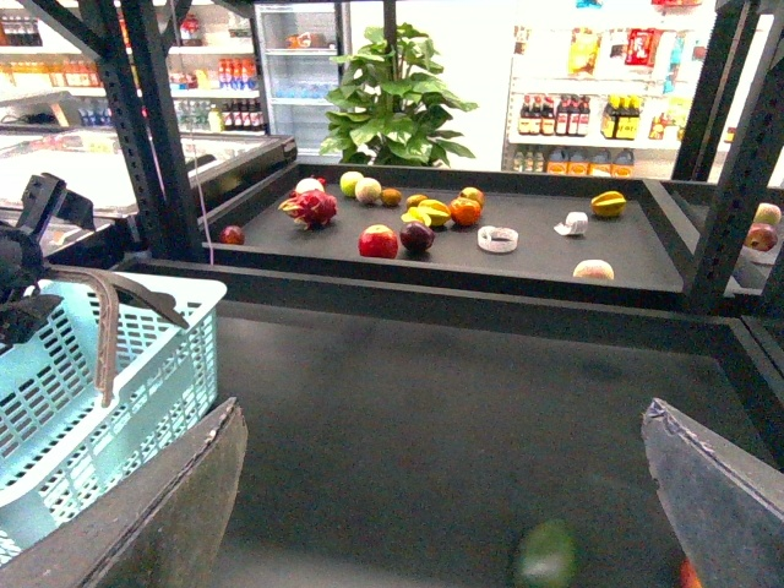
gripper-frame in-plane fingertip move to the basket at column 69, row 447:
left: 11 inches, down: 10 inches
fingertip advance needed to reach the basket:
9 inches
